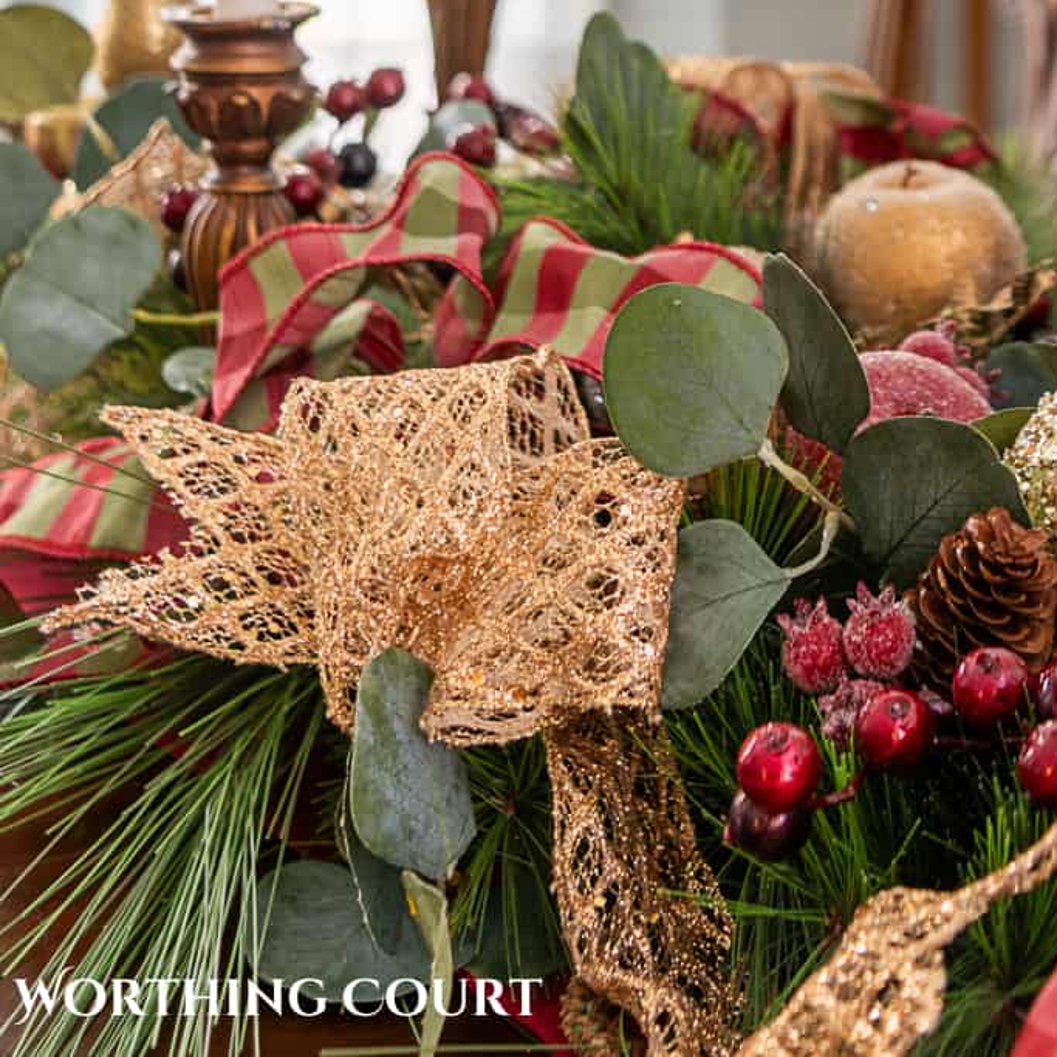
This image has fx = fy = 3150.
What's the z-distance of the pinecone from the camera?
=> 76.7 centimetres
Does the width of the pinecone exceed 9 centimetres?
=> No
